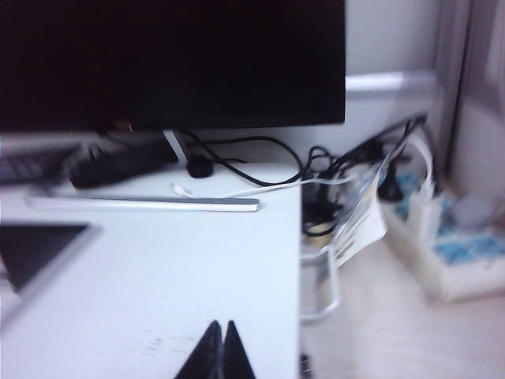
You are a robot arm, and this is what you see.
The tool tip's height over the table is 12.3 cm.
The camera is 19.6 cm above the table.
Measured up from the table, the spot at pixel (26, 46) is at 18.4 cm.
